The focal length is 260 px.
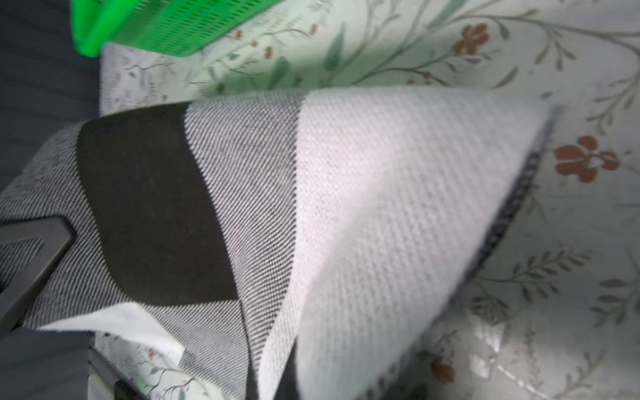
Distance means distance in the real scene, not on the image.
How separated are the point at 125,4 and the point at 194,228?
0.172 m

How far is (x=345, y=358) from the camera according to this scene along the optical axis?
0.064m

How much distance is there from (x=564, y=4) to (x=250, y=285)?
195 mm

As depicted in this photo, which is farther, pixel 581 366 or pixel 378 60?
pixel 378 60

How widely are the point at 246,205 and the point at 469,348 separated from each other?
13.2 cm

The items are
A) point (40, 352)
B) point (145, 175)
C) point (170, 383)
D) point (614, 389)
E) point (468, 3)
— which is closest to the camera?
point (614, 389)

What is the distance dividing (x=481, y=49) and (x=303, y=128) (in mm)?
109

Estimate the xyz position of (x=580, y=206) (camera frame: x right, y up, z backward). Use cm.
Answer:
(11.2, -0.2, -10.8)

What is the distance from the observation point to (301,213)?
110mm

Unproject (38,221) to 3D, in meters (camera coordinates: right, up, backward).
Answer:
(-0.185, -0.013, -0.177)

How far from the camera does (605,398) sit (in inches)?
3.98

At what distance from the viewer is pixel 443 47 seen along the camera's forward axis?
149 millimetres

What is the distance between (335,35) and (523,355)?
21.7 cm

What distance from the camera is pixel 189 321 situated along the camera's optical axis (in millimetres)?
186

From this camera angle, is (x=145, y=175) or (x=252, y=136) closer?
(x=252, y=136)

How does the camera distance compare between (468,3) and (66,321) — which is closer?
(468,3)

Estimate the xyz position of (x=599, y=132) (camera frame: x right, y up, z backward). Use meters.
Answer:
(0.119, 0.027, -0.106)

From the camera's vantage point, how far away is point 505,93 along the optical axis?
129 mm

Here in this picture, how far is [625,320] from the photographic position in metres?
0.099

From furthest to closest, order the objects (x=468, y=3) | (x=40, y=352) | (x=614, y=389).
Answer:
1. (x=40, y=352)
2. (x=468, y=3)
3. (x=614, y=389)

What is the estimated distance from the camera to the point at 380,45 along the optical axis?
17.4 cm

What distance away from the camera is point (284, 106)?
0.113 m

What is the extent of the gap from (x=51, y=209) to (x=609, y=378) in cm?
31.3
